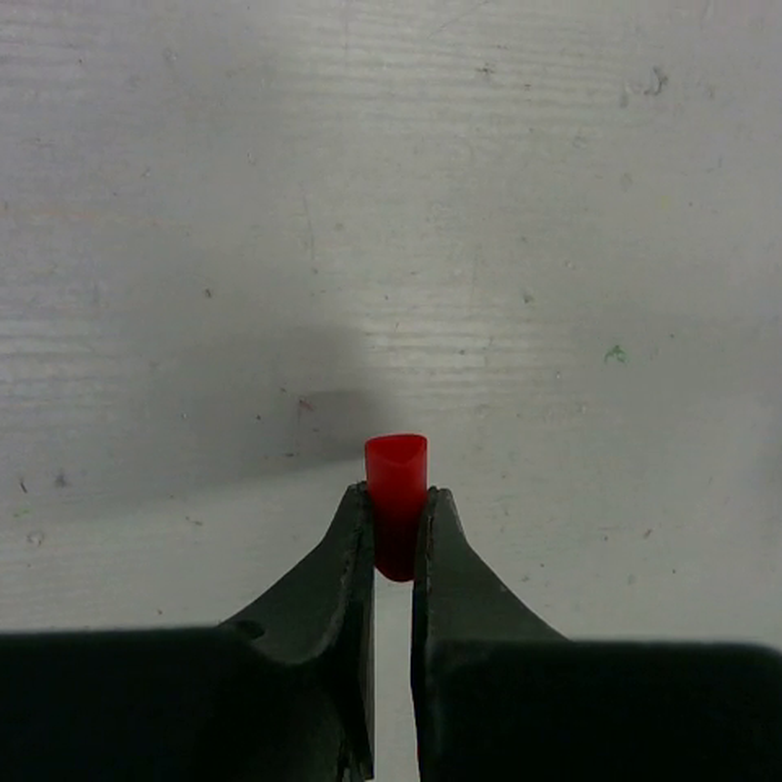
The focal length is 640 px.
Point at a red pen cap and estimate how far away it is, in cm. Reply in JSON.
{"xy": [395, 456], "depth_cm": 12.4}
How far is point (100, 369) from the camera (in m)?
0.135
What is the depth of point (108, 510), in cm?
14.9
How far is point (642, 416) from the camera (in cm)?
18.8
